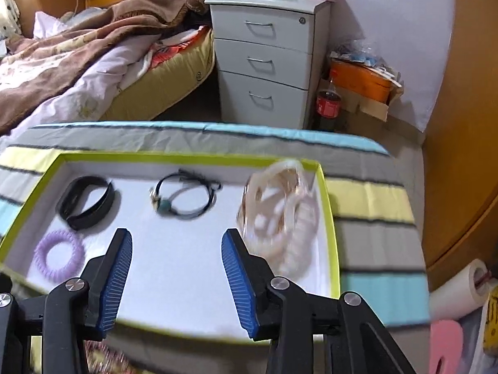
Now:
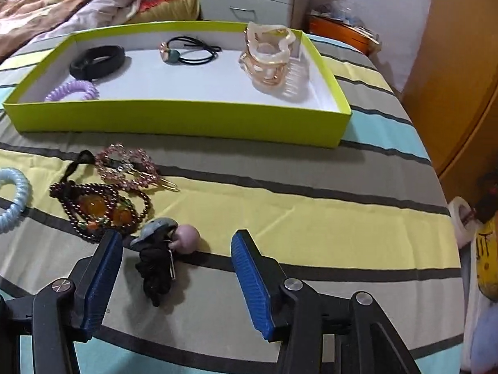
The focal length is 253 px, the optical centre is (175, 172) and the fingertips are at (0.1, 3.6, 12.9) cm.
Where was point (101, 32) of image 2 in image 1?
[90, 155]
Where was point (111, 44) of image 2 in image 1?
[101, 175]
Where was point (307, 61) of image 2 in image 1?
[317, 200]
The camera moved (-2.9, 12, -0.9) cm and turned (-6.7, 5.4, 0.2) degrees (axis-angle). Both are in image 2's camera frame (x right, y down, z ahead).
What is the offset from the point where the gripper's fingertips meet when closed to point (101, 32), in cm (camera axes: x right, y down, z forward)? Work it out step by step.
In image 1: (90, 155)
Lens distortion: too large to triangulate
Estimated depth ≈ 26.2 cm
Right of the camera ≈ -8.9 cm
Down from the camera ≈ -16.9 cm
From the fingertips = (right, down, depth) − fingertips = (-8.9, -16.9, 26.2) − (0.1, 3.6, 12.9) = (-9.0, -20.5, 13.3) cm
Would closing now pinch that exact spot? no
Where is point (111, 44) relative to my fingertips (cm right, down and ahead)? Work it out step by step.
In image 1: (101, 175)
Lens distortion: too large to triangulate
Estimated depth ≈ 27.1 cm
Right of the camera ≈ -7.7 cm
Down from the camera ≈ -15.4 cm
From the fingertips = (right, down, depth) − fingertips = (-7.7, -15.4, 27.1) − (0.1, 3.6, 12.9) = (-7.8, -19.0, 14.2) cm
Would closing now pinch that exact spot? no
